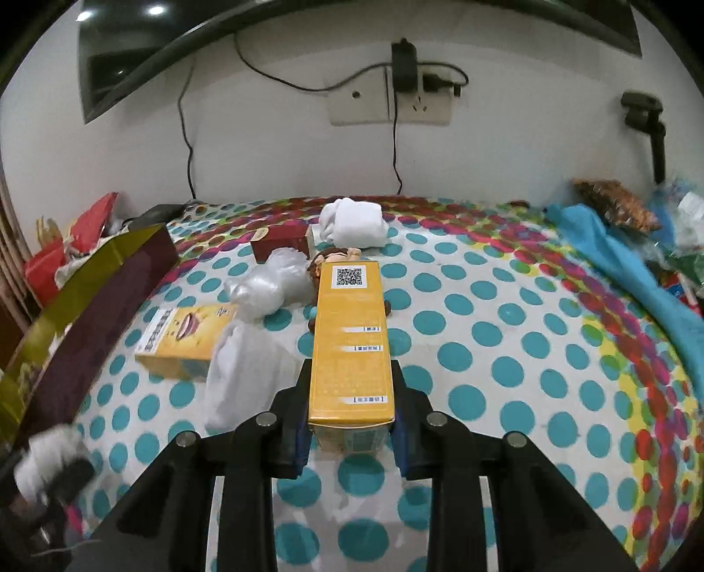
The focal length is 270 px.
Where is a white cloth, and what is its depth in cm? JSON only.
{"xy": [350, 223], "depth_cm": 25.4}
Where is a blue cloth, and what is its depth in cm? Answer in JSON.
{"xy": [577, 223], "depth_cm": 24.9}
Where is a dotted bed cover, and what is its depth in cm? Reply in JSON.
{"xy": [511, 332], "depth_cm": 17.6}
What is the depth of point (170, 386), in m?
0.166
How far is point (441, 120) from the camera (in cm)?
30.0
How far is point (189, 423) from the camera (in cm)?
14.4
